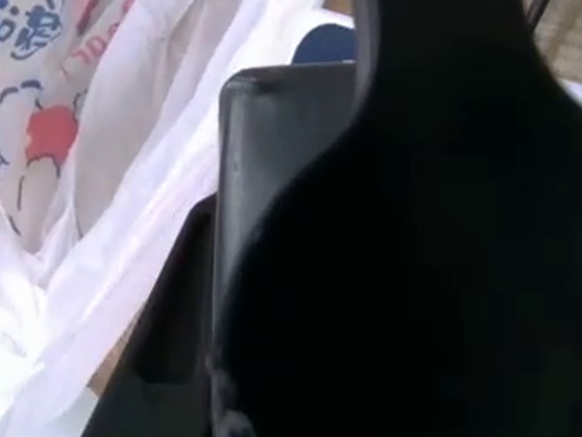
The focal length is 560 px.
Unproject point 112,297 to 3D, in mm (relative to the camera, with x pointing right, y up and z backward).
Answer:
(-77, -34, -236)

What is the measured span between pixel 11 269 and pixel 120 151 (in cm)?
9.3

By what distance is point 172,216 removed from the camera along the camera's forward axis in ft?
0.76

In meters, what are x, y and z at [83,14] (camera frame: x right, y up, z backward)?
(-0.126, 0.123, -0.337)

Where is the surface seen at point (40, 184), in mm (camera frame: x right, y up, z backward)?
(-159, 22, -348)

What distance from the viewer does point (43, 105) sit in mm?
341

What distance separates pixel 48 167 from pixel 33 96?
4.3 centimetres

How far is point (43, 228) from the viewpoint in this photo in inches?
13.33

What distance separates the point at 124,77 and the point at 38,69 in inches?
2.38

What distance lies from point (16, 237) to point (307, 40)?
231 mm

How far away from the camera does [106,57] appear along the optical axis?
31.9cm

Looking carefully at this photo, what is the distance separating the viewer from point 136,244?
227 millimetres

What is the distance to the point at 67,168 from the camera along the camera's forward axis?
1.101ft

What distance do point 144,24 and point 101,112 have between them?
5.5 centimetres

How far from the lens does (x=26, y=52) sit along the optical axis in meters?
0.33

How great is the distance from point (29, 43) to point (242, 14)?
5.61 inches

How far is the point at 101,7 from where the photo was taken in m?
0.34

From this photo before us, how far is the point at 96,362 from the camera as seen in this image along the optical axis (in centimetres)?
26.7
